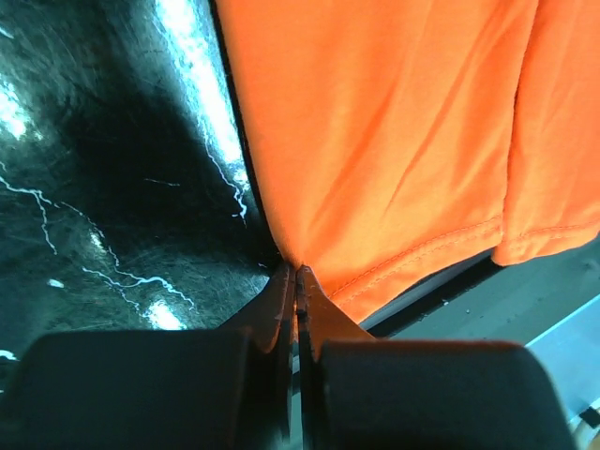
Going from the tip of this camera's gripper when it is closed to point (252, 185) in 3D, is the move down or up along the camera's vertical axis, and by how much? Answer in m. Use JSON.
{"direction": "up", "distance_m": 0.034}

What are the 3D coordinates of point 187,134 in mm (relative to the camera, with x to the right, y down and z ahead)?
(-34, -28, 108)

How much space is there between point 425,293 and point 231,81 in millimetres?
168

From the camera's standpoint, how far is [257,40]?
0.329 ft

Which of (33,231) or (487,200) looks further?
(487,200)

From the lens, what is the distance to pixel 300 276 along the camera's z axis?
13.5 cm

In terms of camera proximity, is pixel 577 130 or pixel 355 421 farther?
pixel 577 130

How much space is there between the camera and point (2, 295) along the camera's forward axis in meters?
0.11

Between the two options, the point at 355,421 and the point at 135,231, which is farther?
the point at 135,231

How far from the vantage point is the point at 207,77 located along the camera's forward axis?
0.10 m

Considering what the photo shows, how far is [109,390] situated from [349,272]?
5.20 inches

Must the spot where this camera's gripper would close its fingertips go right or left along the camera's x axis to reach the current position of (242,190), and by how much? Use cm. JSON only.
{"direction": "left", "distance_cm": 1.8}

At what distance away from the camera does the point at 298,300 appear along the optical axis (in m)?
0.12

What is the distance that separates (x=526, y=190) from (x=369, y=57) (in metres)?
0.12

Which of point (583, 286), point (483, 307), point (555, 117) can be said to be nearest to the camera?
point (555, 117)

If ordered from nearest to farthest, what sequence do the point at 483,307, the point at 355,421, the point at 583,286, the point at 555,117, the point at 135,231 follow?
the point at 355,421 < the point at 135,231 < the point at 555,117 < the point at 483,307 < the point at 583,286

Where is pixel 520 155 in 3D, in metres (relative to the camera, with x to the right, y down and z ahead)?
(0.104, -0.035, 0.172)

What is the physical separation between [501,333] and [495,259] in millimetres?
93

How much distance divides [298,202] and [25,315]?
0.09 metres

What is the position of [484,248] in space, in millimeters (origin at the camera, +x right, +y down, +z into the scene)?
(97, 11, 193)

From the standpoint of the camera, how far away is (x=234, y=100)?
110mm

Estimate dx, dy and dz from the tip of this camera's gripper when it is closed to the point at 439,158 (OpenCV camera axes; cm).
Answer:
(5.9, -4.8, 0.3)

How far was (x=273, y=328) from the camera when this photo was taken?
0.08m

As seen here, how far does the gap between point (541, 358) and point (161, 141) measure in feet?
1.30

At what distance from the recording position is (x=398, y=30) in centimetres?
11.6

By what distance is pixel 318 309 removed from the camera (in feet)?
0.32

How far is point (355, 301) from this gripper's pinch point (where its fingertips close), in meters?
0.04
